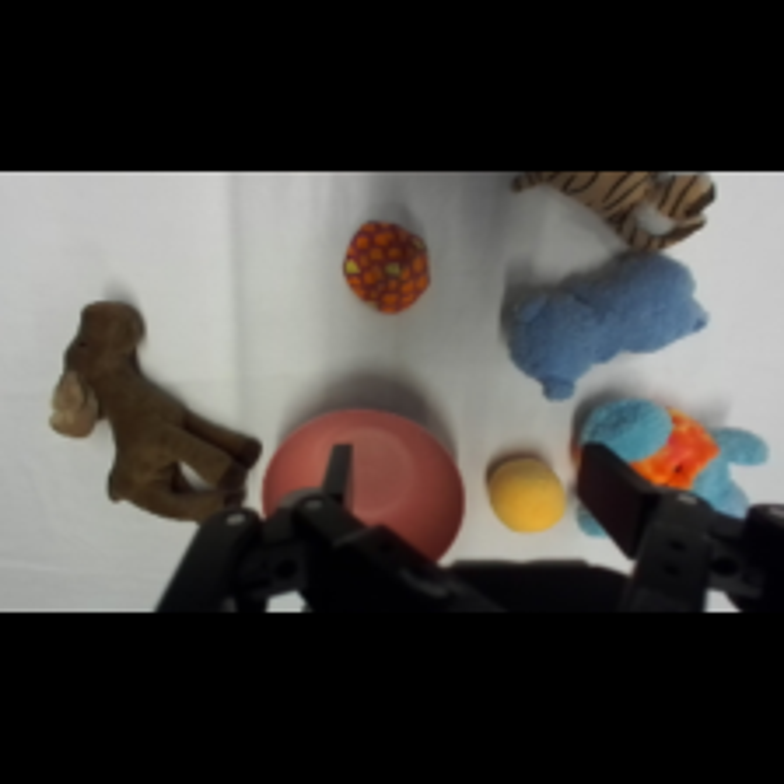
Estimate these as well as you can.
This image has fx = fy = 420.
line length the brown animal toy at [152, 435] to the brown plush animal at [652, 211]:
427mm
the yellow ball width:
63mm
the yellow ball distance from lens:
373mm
